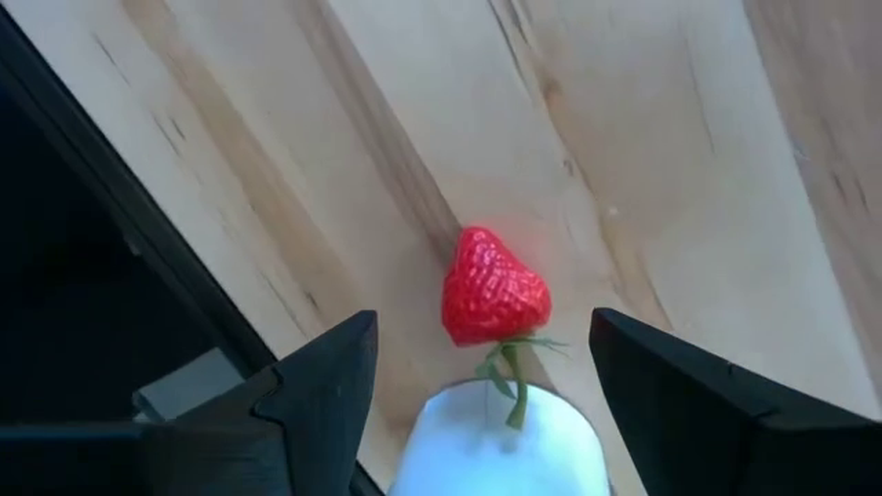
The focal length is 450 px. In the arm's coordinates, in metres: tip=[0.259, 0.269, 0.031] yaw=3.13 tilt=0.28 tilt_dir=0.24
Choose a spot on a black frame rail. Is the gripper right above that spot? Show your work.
Black frame rail: at (142, 226)
Where the gripper would land: (500, 304)
Gap right in the image ≈ -0.138 m
Gap up in the image ≈ -0.001 m
Image right, in the arm's axes = (cos(yaw), sin(yaw)) = (cos(3.13), sin(3.13)) = (-1.000, 0.012)
Image up, in the arm's axes = (-sin(yaw), cos(yaw)) = (-0.012, -1.000)
Move = gap right × image right + gap up × image up = -0.138 × (-1.000, 0.012) + (-0.001) × (-0.012, -1.000) = (0.138, -0.001) m
New position = tip + move = (0.259, 0.269) + (0.138, -0.001) = (0.397, 0.268) m
Distance to move = √(0.138² + (-0.001)²) = 0.138 m
Lined up (within 0.02 m)? 0.138 ≥ 0.02, so no
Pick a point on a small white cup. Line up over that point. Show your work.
Small white cup: at (499, 444)
Where the gripper would land: (500, 304)
Gap right in the image ≈ 0.003 m
Gap up in the image ≈ -0.045 m
Image right, in the arm's axes = (cos(yaw), sin(yaw)) = (cos(3.13), sin(3.13)) = (-1.000, 0.012)
Image up, in the arm's axes = (-sin(yaw), cos(yaw)) = (-0.012, -1.000)
Move = gap right × image right + gap up × image up = 0.003 × (-1.000, 0.012) + (-0.045) × (-0.012, -1.000) = (-0.002, 0.045) m
New position = tip + move = (0.259, 0.269) + (-0.002, 0.045) = (0.257, 0.314) m
Distance to move = √((-0.002)² + 0.045²) = 0.045 m
Lined up already (within 0.02 m)? 0.045 ≥ 0.02, so no
